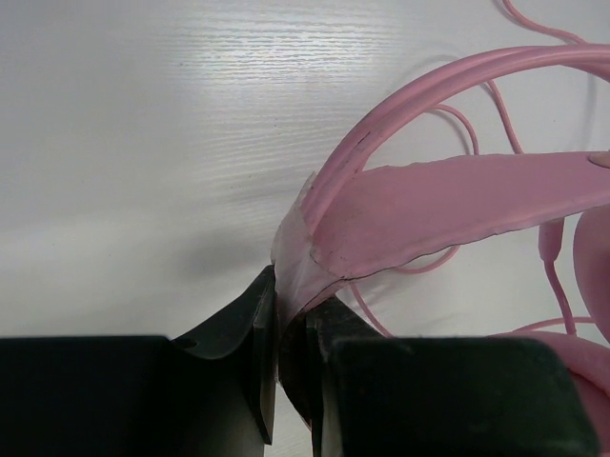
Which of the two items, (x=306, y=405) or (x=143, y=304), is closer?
(x=306, y=405)

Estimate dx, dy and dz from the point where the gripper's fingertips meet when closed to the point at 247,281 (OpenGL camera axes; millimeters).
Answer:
(-35, -16, -104)

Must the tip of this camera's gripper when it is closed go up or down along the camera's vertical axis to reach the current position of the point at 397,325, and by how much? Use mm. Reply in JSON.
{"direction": "down", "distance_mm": 60}

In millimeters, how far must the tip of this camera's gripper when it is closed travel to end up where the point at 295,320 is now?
51

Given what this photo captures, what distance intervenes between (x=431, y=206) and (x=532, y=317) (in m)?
0.337

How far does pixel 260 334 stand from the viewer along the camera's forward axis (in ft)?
0.282

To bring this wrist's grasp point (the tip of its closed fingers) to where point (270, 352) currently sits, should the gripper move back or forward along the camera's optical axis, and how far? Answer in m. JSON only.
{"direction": "back", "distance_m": 0.043}

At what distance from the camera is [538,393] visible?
0.101 ft

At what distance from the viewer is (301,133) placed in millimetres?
248

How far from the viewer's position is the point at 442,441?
0.094 ft

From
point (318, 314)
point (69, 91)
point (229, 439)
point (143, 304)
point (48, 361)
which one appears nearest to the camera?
point (48, 361)

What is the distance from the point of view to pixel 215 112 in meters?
0.226

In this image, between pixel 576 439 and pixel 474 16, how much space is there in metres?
0.326

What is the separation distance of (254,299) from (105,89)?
16.8cm

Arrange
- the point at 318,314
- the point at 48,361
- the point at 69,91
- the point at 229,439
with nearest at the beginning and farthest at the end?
the point at 48,361, the point at 229,439, the point at 318,314, the point at 69,91

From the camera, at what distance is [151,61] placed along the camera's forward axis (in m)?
0.208

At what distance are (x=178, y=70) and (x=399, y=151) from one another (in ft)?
0.526

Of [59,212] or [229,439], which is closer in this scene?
[229,439]

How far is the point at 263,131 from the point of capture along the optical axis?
0.783ft

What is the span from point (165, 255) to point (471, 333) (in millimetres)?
275

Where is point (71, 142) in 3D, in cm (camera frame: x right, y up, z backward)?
(-13.0, 5.0, -20.2)

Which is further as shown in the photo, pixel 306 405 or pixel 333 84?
pixel 333 84

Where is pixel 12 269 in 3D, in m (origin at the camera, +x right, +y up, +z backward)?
(-0.163, -0.020, -0.204)

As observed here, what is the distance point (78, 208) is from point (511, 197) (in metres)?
0.215

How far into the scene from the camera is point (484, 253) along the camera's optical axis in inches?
12.97

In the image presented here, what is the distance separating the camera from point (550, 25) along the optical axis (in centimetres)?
30.7

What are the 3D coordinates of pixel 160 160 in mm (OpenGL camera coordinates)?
(-87, 44, -220)
